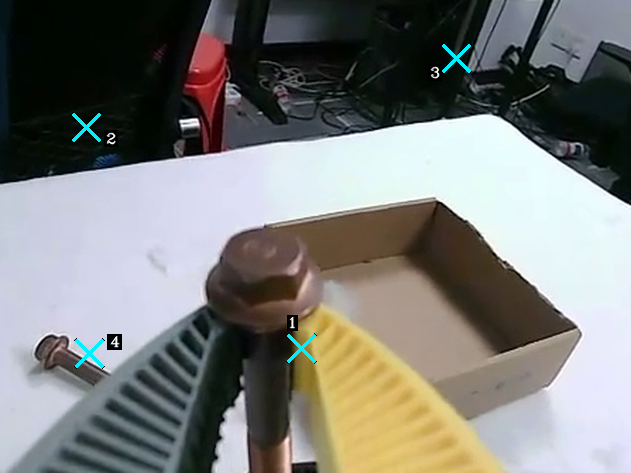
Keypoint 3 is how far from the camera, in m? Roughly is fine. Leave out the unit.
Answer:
2.32
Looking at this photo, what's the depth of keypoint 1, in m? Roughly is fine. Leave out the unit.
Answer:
0.11
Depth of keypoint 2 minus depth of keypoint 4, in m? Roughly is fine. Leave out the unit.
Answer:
0.38
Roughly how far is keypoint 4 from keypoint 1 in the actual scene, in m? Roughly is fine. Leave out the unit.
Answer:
0.29
